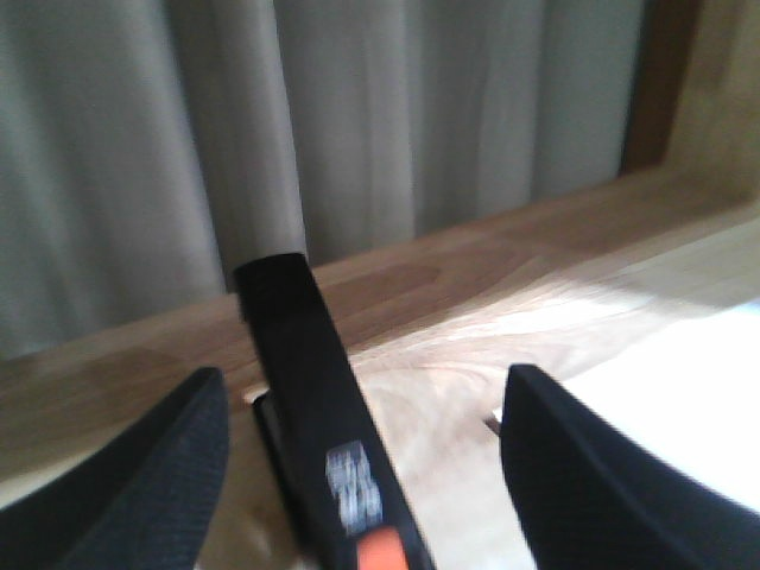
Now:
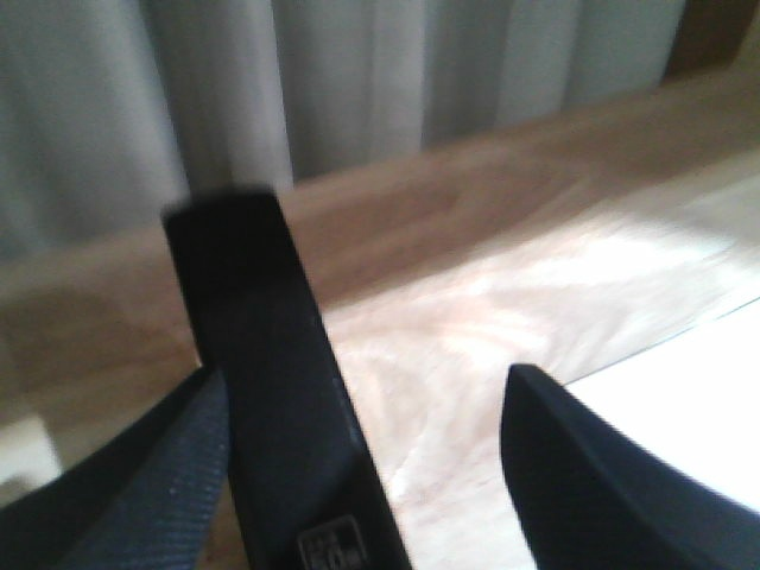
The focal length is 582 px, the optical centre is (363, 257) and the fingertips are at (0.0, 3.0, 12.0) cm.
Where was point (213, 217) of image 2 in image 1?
[263, 272]
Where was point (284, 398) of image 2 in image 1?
[315, 381]
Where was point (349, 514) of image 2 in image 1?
[358, 440]
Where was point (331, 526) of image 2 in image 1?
[347, 446]
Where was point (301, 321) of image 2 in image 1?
[327, 334]
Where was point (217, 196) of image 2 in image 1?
[266, 258]
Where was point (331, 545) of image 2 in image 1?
[347, 458]
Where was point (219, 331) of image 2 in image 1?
[271, 342]
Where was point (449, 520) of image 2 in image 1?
[435, 495]
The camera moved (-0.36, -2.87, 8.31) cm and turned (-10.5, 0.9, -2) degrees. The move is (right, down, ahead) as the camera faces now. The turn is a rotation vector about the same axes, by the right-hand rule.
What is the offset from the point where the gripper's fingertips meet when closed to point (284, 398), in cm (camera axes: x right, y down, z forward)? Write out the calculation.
In image 1: (315, 381)
Lens distortion: small
With the camera's turn undone = (315, 381) rotated by (10.5, -0.9, 2) degrees = (305, 271)
Parallax in y = 271 − 398 = -127 px
Pixels from centre = 271 − 257 = 14 px
Depth = (focal length × move down − pixels from centre × move ahead) / parallax = (582 × (-2.87) − 14 × 8.31) / (-127) = (-1670.34 − 116.34) / (-127) = -1786.68 / (-127) = 14.1 cm
Right of the camera = (x − centre x) × depth / focal length = (284 − 363) × 14.1 / 582 = -1.9 cm
Down from the camera = (y − centre y) × depth / focal length = (398 − 257) × 14.1 / 582 = 3.4 cm
From the fingertips = (right, down, depth) − fingertips = (-1.9, 3.4, 14.1) − (0.0, 3.0, 12.0) = (-1.9, 0.4, 2.1) cm
Between the fingers? no
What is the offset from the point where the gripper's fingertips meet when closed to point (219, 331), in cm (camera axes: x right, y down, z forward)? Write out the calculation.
In image 1: (271, 342)
Lens distortion: small
With the camera's turn undone = (271, 342) rotated by (10.5, -0.9, 2) degrees = (261, 231)
Parallax in y = 231 − 331 = -100 px
Pixels from centre = 231 − 257 = -26 px
Depth = (focal length × move down − pixels from centre × move ahead) / parallax = (582 × (-2.87) − (-26) × 8.31) / (-100) = (-1670.34 − (-216.06)) / (-100) = -1454.28 / (-100) = 14.5 cm
Right of the camera = (x − centre x) × depth / focal length = (219 − 363) × 14.5 / 582 = -3.6 cm
Down from the camera = (y − centre y) × depth / focal length = (331 − 257) × 14.5 / 582 = 1.8 cm
From the fingertips = (right, down, depth) − fingertips = (-3.6, 1.8, 14.5) − (0.0, 3.0, 12.0) = (-3.6, -1.2, 2.5) cm
Between the fingers? no
